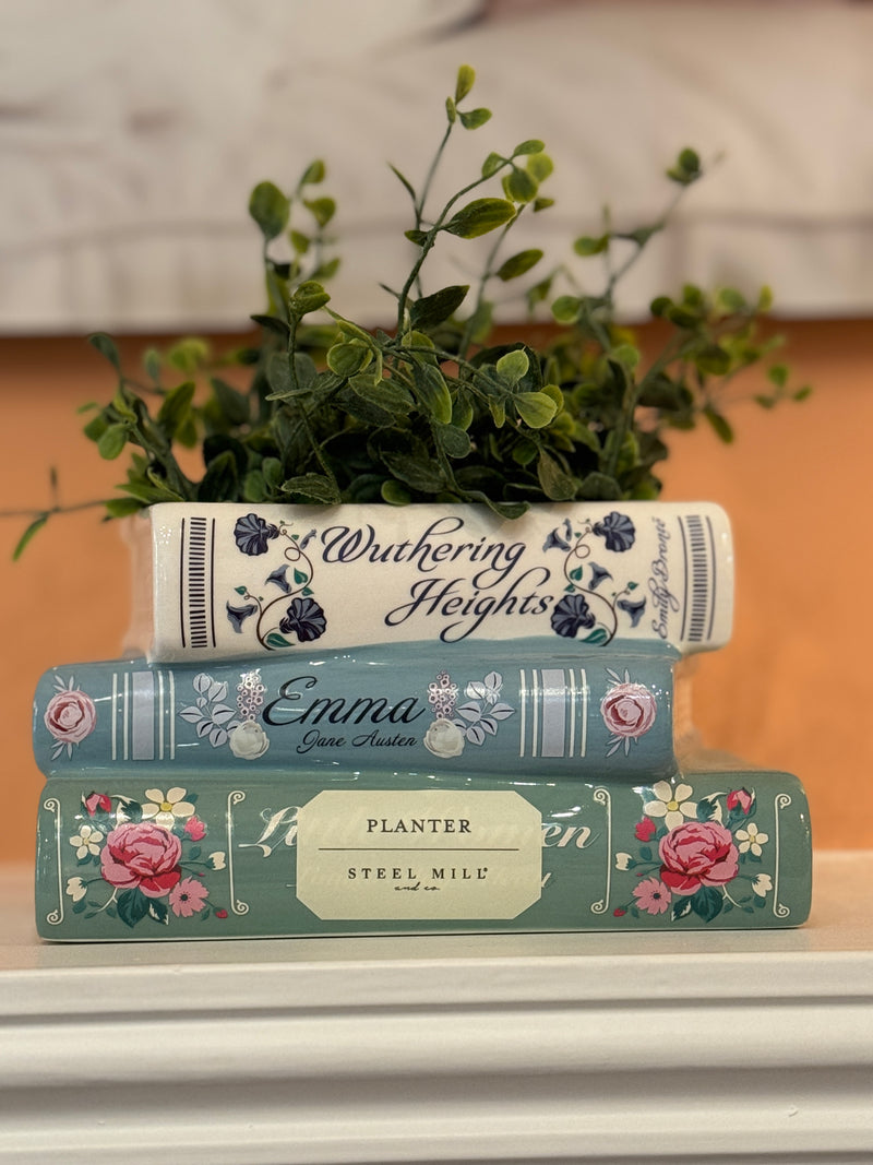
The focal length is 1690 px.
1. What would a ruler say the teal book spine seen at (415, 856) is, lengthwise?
17.3 cm
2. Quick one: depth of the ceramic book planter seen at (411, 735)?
38.9 cm
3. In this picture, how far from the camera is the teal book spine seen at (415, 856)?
38.0 cm
